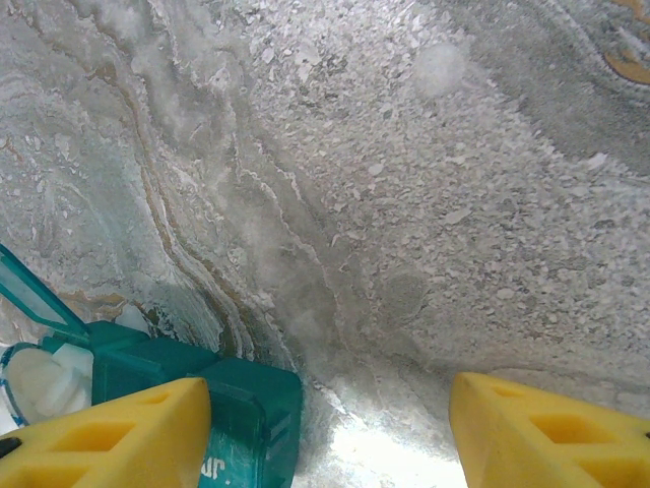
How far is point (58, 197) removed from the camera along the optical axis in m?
0.15

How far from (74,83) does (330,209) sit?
0.11m

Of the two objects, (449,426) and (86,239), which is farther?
(86,239)

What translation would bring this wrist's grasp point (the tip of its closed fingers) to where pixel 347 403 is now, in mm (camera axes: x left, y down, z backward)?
(-5, 7, -13)

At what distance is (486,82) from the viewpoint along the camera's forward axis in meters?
0.09

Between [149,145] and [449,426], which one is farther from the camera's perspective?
[149,145]

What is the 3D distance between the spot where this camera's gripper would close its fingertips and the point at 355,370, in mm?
13

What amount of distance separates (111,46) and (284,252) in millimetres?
97

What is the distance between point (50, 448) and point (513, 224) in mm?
96

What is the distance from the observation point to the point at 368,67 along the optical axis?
0.325 feet

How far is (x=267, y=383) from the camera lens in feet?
0.34

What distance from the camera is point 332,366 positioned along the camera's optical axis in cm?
10.8

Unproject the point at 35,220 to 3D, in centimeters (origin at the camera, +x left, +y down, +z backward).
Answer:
(11.7, -1.0, -15.8)

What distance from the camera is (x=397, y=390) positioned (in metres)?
0.10

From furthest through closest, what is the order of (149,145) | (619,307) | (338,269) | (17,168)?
(17,168)
(149,145)
(338,269)
(619,307)

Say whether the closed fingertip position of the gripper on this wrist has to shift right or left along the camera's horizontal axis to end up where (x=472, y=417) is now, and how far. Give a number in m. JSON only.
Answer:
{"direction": "right", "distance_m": 0.029}

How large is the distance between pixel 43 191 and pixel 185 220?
74 millimetres

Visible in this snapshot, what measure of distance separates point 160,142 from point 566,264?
120 millimetres

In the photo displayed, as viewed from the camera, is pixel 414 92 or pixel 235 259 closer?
pixel 414 92

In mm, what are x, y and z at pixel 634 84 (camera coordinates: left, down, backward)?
(-61, -31, -77)

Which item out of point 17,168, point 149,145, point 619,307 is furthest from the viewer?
point 17,168

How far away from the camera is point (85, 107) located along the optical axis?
0.467ft

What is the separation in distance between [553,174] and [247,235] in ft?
0.26

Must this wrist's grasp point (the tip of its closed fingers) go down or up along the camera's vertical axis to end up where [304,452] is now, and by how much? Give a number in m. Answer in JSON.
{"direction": "down", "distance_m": 0.024}

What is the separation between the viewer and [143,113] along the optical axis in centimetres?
13.1

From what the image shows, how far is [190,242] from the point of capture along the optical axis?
12.6 centimetres

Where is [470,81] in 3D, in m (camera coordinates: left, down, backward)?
(-0.033, -0.037, -0.090)
